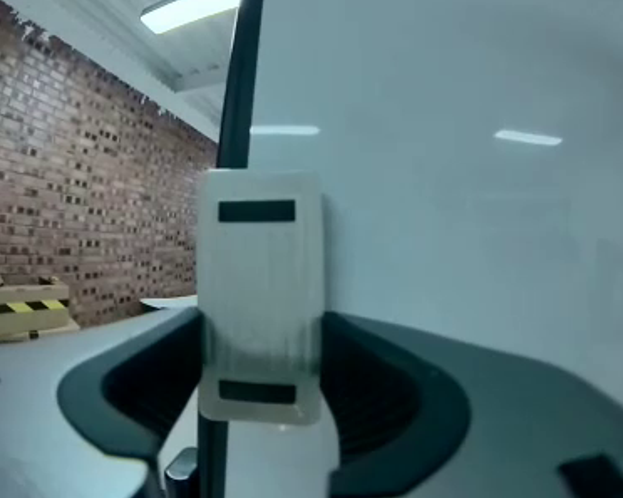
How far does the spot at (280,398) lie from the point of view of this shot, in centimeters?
10.8 cm
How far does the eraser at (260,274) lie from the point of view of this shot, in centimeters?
10.0 cm
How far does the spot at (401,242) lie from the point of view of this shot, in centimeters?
13.8 cm
